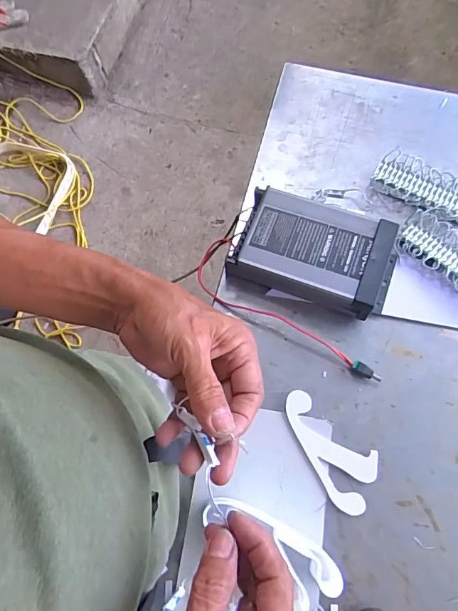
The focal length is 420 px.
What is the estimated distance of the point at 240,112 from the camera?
1.581 metres

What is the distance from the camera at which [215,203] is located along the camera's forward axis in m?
1.424

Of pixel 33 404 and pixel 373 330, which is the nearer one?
pixel 33 404

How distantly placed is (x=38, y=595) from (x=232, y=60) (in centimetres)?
184.2

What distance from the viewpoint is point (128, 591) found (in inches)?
10.76

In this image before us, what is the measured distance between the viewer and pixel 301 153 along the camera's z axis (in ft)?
1.903

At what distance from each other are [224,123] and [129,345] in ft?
4.692

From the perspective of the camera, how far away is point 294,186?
22.29 inches

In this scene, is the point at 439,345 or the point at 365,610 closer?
the point at 365,610

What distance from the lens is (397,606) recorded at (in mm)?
407

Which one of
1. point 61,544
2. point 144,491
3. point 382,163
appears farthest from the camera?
point 382,163

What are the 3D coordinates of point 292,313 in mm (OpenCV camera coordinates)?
(78, 10, 514)

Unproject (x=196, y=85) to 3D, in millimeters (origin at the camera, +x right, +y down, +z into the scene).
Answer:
(-125, -851, 1612)

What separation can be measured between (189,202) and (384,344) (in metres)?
1.077

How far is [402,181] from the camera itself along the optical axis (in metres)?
0.551

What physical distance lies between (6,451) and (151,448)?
13.0 cm

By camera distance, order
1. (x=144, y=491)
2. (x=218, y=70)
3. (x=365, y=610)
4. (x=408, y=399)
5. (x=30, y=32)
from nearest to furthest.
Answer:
(x=144, y=491) → (x=365, y=610) → (x=408, y=399) → (x=30, y=32) → (x=218, y=70)

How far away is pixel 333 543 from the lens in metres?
0.426

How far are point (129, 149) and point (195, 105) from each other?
304 millimetres

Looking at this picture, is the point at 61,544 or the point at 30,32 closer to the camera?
the point at 61,544

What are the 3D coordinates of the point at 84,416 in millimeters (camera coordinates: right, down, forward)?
(-99, 75, 284)

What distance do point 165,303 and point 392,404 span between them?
31.4 centimetres

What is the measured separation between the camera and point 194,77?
161.2 cm
